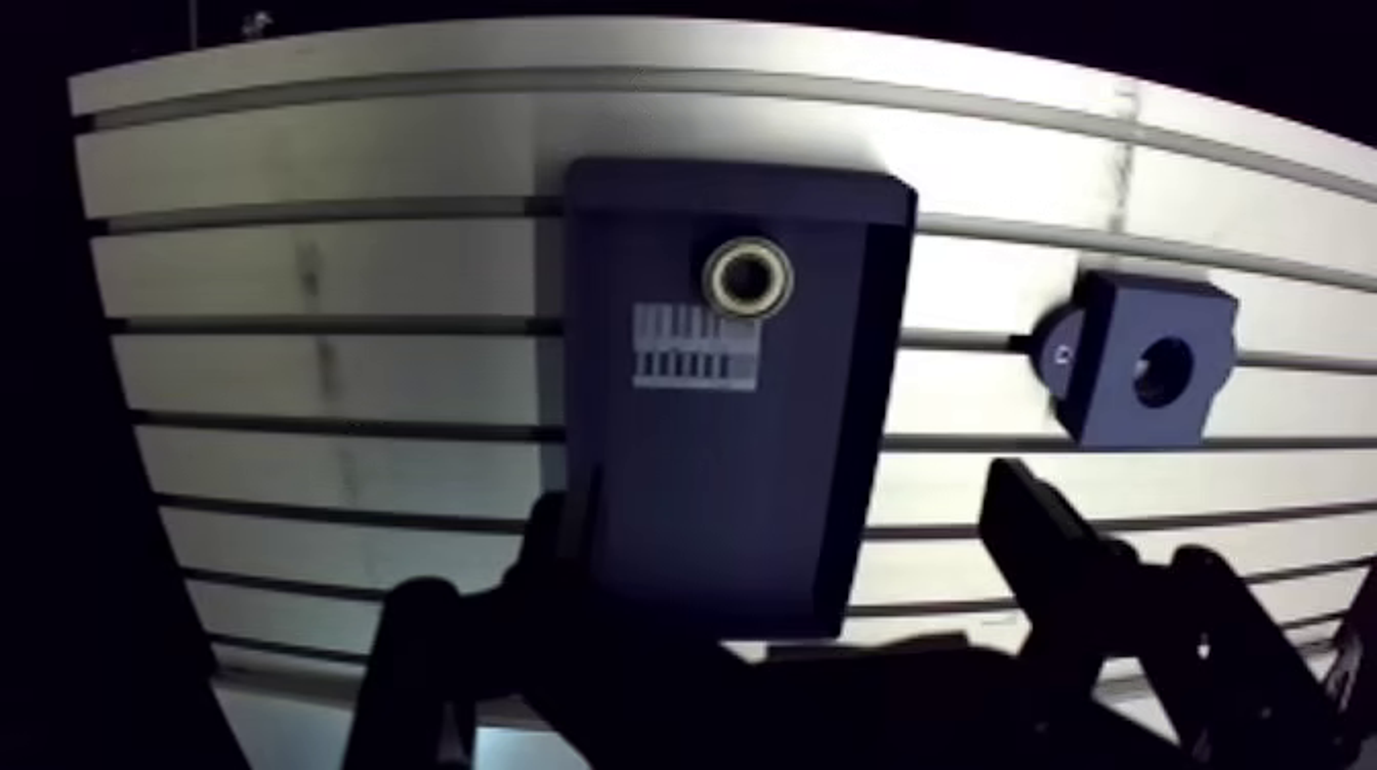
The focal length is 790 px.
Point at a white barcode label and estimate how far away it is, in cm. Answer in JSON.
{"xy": [697, 345], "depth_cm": 31.3}
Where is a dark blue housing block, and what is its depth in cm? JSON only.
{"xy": [1148, 369], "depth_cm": 32.1}
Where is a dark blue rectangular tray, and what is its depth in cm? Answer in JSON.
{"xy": [718, 492], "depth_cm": 34.3}
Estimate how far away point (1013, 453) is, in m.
0.34
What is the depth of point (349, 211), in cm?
30.2
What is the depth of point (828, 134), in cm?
28.4
